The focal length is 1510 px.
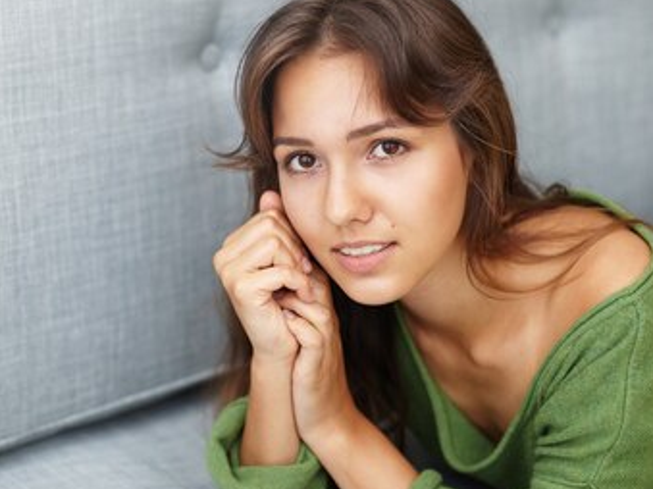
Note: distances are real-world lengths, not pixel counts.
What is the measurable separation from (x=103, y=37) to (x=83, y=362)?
31 centimetres

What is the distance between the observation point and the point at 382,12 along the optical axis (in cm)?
122

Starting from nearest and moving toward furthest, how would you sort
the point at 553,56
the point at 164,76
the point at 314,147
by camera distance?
the point at 314,147
the point at 164,76
the point at 553,56

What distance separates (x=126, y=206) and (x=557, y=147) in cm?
57

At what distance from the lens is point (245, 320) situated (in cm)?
127

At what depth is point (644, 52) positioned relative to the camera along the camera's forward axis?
1.83 metres

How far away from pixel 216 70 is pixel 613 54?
55 centimetres

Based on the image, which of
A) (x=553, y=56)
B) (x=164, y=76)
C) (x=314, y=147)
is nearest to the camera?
(x=314, y=147)

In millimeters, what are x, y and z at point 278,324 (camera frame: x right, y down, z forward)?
(-40, 67, 1269)

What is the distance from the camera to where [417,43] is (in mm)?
1215

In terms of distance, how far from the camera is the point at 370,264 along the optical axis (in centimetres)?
122

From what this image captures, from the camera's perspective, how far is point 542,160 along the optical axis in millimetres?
1738

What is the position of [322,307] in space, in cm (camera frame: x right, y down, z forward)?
(0, 5, 130)

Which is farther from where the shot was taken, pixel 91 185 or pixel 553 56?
pixel 553 56

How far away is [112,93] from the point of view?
4.58 ft

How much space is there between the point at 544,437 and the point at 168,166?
1.46 feet

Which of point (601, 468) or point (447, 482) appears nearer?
point (601, 468)

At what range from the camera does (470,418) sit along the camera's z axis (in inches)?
56.8

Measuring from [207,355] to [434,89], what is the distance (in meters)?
0.45

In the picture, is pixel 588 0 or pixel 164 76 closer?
pixel 164 76

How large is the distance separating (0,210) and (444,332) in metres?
0.42

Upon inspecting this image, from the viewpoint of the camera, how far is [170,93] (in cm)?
144

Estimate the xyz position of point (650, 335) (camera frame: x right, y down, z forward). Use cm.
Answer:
(26, 7, 124)
